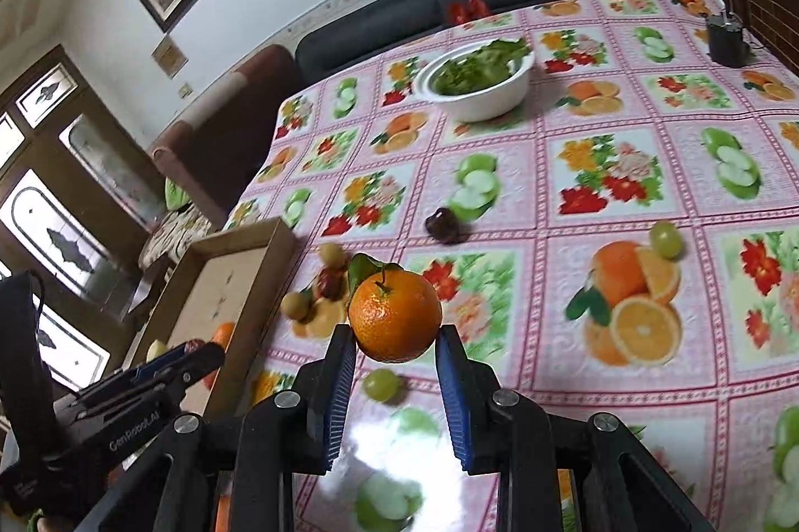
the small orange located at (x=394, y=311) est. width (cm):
3.0
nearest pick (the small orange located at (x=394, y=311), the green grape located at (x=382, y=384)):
small orange
